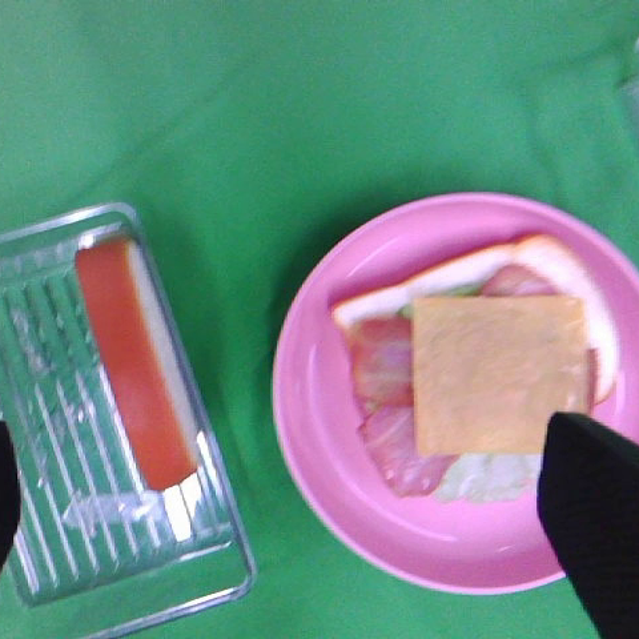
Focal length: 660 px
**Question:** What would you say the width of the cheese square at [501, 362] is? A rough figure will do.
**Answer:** Approx. 3in.

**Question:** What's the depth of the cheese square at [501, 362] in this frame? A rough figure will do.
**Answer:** Approx. 13in.

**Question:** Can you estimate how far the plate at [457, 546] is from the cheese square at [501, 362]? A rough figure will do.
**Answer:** Approx. 4in.

